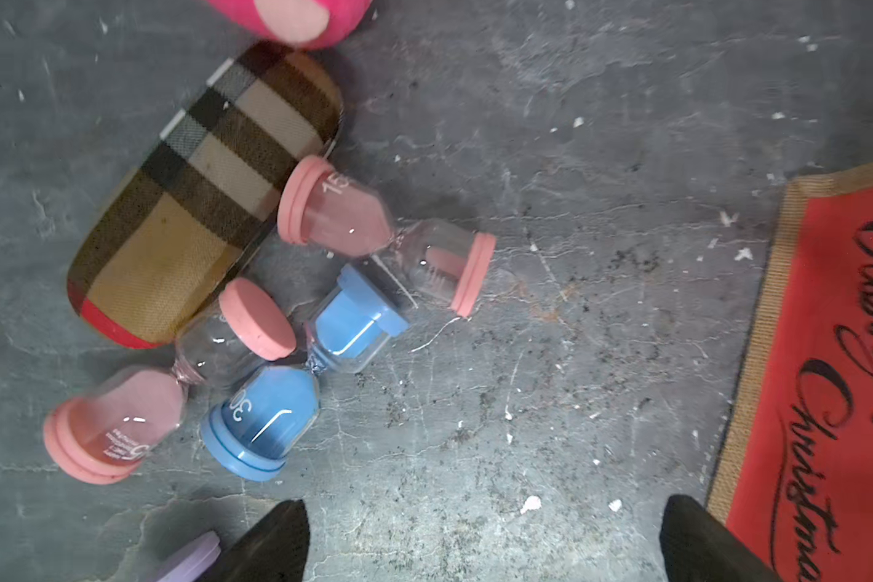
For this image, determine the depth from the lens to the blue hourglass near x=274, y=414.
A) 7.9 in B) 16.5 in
A
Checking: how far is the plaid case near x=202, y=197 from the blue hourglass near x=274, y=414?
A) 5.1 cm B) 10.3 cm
B
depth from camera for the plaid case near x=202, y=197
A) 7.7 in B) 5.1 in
A
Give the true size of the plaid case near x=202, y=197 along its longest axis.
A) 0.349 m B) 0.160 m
B
